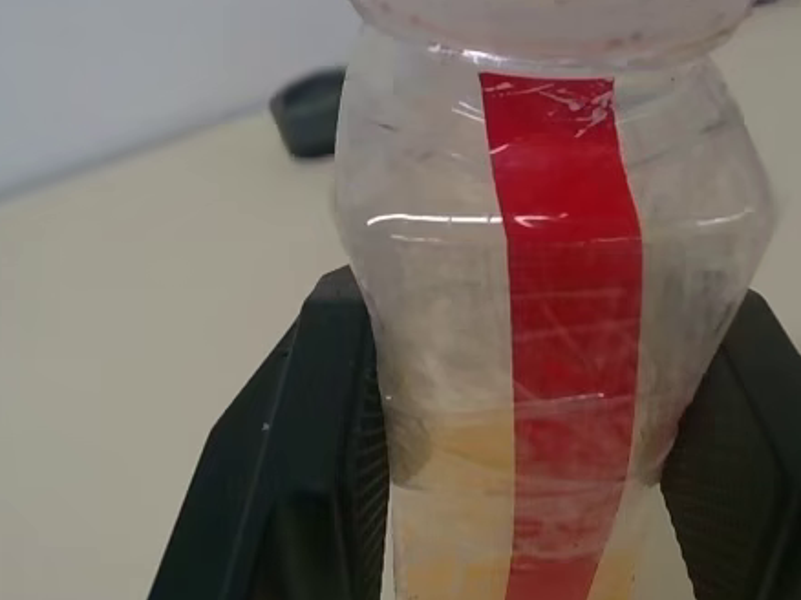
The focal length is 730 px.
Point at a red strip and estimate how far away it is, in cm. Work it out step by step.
Position in the image: (564, 192)
Endpoints: (512, 362), (637, 359)
Span in pixels = √((637 − 512)² + (362 − 359)²) = 125 px
Actual span ≈ 1.1 cm
Distance from the camera = focal length × actual span ÷ span in pixels = 730 × 1.1 ÷ 125 = 6.4 cm
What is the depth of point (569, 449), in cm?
6.9
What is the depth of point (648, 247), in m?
0.062
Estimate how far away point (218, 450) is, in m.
0.062
